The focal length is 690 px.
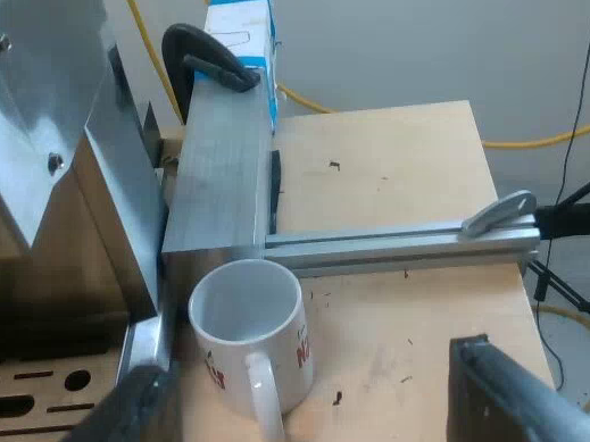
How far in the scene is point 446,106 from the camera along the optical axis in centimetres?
82.7

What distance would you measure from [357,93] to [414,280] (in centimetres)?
84.5

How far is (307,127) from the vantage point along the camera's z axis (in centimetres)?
82.6

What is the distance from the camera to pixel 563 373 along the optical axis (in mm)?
1386

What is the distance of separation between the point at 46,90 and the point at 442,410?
1.151 feet

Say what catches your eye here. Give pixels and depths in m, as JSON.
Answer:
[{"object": "mug", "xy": [251, 326], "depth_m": 0.551}]

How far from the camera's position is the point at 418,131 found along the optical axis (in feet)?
2.61

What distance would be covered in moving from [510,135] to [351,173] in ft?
2.65

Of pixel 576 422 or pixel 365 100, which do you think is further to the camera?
pixel 365 100

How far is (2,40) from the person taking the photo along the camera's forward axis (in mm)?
338

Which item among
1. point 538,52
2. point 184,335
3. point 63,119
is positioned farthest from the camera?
point 538,52

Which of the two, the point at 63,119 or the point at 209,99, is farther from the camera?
the point at 209,99

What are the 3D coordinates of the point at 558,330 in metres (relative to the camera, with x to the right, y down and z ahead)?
(0.559, 0.232, 1.474)

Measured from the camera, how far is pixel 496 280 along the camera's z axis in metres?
0.61

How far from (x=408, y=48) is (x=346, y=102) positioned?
0.17 meters

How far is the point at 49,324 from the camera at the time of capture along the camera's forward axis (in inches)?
21.54

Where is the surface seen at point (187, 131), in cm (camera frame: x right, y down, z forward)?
(-10.7, -8.9, 69.2)

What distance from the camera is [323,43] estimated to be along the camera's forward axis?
1.33m
